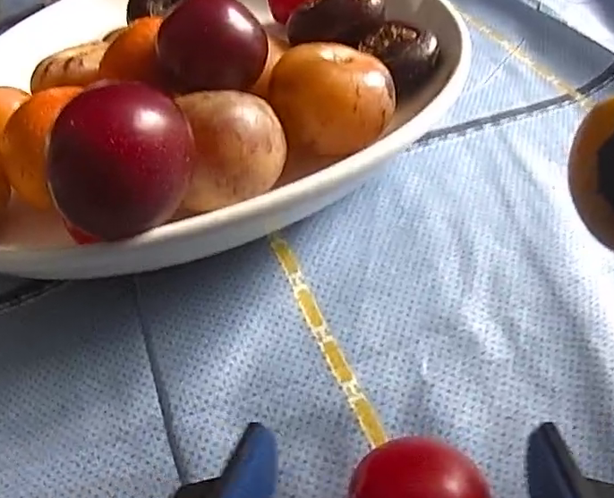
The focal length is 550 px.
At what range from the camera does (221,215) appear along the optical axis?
5.45 inches

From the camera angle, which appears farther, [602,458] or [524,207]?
[524,207]

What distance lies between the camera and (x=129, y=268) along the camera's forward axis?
149 mm

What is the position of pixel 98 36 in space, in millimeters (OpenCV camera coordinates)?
(-127, -126, 293)

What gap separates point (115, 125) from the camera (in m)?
0.121

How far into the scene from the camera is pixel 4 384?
153mm

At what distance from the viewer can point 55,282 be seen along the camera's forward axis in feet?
0.588

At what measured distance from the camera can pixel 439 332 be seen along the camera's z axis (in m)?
0.154

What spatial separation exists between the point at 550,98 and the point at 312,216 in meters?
0.133

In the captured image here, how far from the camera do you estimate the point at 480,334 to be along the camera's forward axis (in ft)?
0.496

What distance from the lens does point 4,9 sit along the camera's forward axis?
415 mm

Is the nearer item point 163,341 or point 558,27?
point 163,341

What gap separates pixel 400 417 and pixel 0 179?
0.154 m

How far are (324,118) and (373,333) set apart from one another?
0.070 metres

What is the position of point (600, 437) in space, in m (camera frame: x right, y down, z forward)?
(0.076, 0.049, 0.124)

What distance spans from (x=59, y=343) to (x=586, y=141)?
0.515 ft

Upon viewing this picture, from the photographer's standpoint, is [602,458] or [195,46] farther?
[195,46]

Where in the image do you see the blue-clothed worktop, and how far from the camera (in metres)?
(497,319), 0.155 metres
